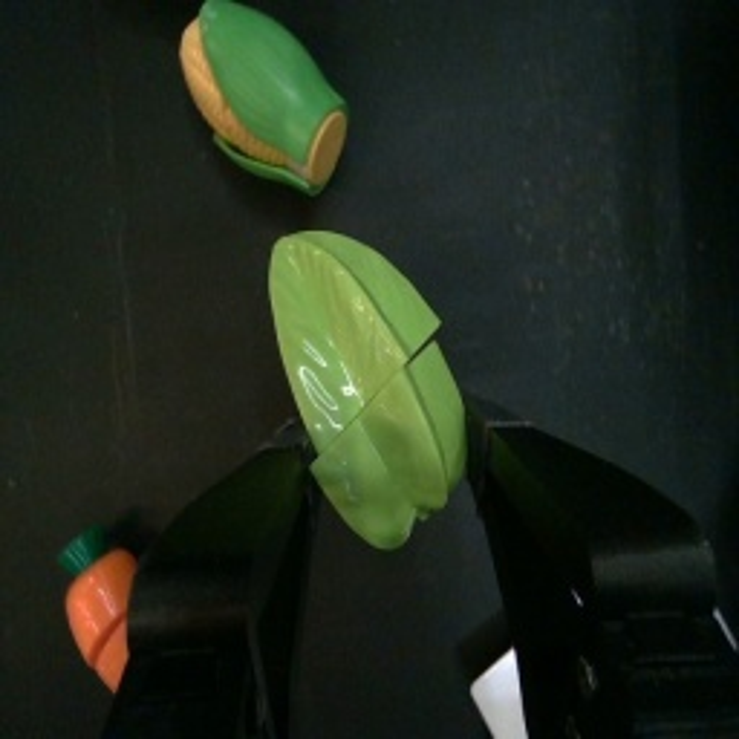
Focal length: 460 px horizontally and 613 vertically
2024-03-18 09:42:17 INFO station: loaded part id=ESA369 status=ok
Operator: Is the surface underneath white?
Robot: No, the surface is dark.
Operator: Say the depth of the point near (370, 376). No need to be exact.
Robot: 4 inches
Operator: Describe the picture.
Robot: A gripper's two black fingers are around a shiny light green toy made of two parts, with a toy corn cob, an orange carrot-like toy and part of a white object nearby on a dark surface.
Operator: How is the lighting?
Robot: Dim, with some glare
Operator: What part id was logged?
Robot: The logged part id is ESA369.
